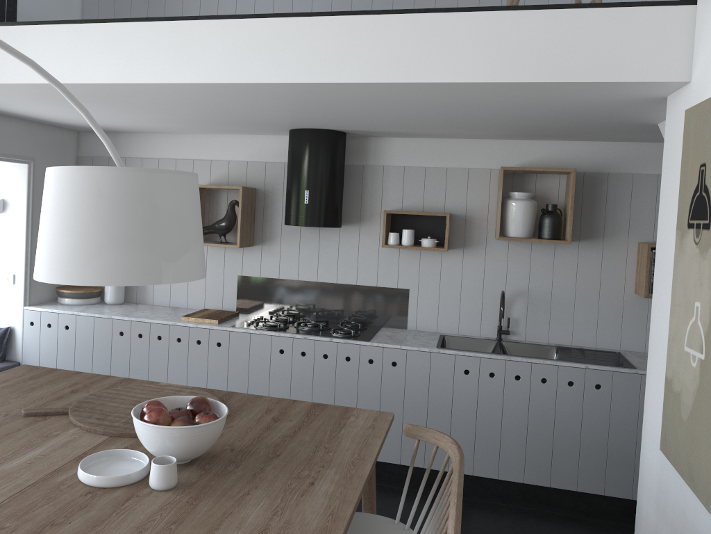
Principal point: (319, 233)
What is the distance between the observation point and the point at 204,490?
183 cm

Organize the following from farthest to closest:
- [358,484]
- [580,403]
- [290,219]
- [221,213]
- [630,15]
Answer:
[221,213] → [290,219] → [580,403] → [630,15] → [358,484]

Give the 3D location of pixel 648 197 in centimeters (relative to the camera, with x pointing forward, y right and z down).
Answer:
(408, 219, -25)

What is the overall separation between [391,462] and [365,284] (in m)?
1.26

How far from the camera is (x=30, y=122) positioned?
461 centimetres

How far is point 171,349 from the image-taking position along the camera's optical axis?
14.3 ft

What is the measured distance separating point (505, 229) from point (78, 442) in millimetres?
2966

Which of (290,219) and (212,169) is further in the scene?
(212,169)

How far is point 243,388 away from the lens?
4.23m

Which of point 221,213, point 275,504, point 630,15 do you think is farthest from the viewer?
point 221,213

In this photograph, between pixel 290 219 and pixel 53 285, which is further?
pixel 53 285

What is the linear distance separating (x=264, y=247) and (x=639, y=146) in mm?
2739

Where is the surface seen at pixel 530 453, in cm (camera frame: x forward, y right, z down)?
(377, 129, 135)

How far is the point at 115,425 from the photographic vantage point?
2.26 metres

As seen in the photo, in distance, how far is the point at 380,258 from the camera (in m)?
4.54

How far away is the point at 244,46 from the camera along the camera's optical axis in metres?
2.75

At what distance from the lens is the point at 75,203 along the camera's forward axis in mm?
1491

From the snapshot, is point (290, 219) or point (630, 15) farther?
point (290, 219)

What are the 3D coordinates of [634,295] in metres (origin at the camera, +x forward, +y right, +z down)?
(4.12, 2.12, 0.41)

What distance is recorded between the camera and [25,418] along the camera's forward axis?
2.35 meters

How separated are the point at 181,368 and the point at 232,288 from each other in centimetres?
77

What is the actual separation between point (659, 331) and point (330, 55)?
1.79 m

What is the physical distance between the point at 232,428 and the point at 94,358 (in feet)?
8.36
